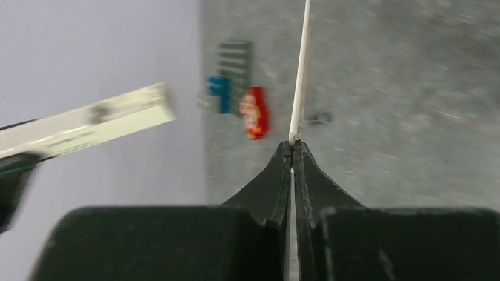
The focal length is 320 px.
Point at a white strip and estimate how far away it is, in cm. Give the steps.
Position in the image: (58, 135)
Endpoints: (71, 111), (82, 148)
Apparent size = √((82 − 71)² + (148 − 111)²) = 39 px
Actual size ≈ 3.2 cm
Depth = focal length × actual size ÷ apparent size = 320 × 3.2 ÷ 39 = 26.3 cm
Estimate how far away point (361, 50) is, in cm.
29.7
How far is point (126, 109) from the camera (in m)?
0.259
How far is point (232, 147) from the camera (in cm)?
59.9
